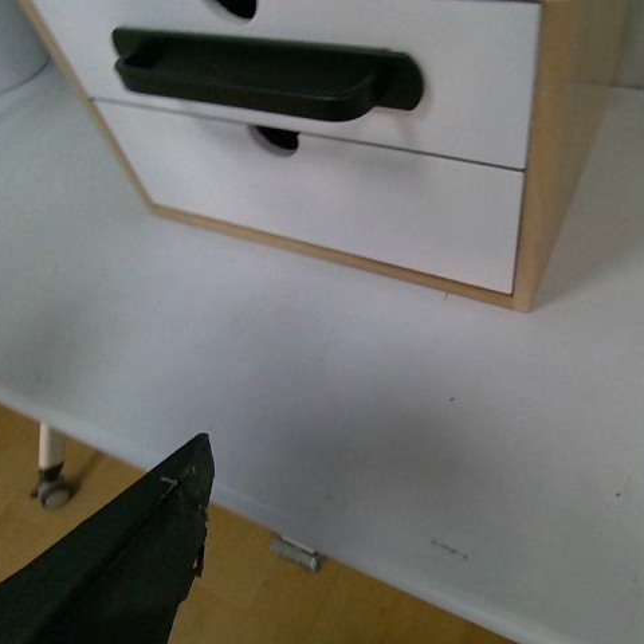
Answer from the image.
Input: For the fingers to point straight at the drawer at (472, 66), how much horizontal and vertical travel is needed?
Output: 3.4 centimeters right and 5.2 centimeters up in the gripper's own frame.
Input: How far is it, along the gripper's heading, from the fingertips to the drawer at (472, 66)?
Output: Close to 18.6 centimeters.
